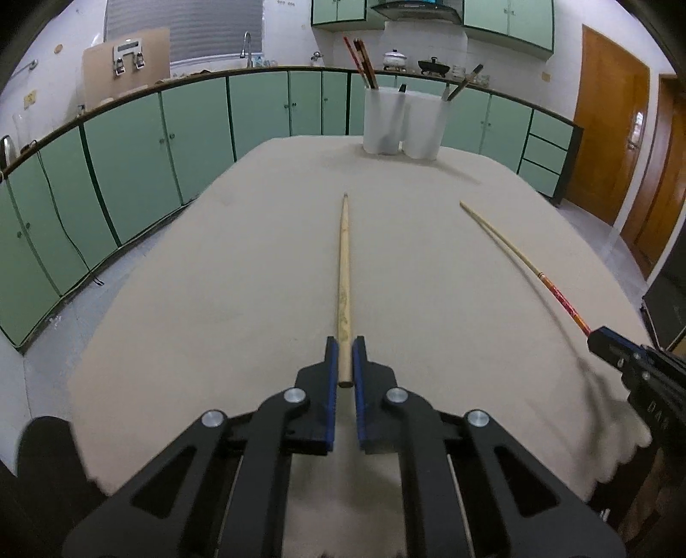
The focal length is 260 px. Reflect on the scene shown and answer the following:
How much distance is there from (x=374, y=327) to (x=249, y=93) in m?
1.727

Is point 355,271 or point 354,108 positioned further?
point 354,108

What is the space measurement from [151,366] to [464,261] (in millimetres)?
259

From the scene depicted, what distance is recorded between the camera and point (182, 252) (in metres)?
0.216

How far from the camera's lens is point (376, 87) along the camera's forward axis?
343 mm

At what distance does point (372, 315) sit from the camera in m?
0.171

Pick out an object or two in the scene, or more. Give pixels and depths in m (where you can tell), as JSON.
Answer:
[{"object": "plain wooden chopstick", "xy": [344, 275], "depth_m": 0.183}, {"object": "wooden door", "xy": [613, 125]}, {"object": "table", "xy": [215, 279], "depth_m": 0.191}]

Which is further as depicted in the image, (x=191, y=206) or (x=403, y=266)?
(x=191, y=206)

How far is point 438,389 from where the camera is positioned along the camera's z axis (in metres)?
0.133

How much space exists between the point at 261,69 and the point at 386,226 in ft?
5.599

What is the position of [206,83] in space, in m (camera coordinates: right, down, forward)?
(-0.754, -1.080, 0.989)

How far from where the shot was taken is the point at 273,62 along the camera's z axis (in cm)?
170.1

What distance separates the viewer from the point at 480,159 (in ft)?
1.624

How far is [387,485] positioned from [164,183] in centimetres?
152.9

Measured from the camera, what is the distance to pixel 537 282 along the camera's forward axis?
201mm

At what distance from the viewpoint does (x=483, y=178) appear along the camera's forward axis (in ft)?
1.290

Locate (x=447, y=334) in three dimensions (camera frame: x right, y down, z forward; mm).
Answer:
(67, 34, 161)
